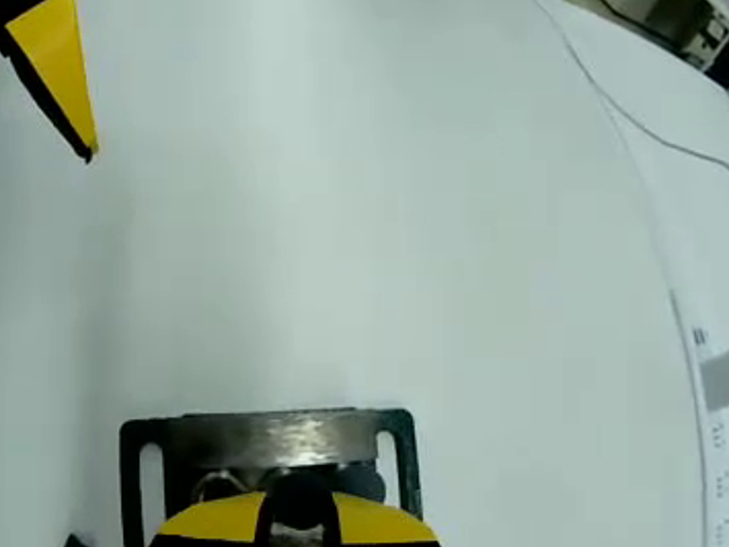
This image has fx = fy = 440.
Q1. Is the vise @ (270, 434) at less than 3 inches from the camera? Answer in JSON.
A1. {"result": false}

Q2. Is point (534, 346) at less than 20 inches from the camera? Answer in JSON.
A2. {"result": true}

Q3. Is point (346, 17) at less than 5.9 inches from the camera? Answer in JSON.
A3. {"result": false}

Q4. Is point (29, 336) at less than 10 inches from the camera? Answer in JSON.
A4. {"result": true}

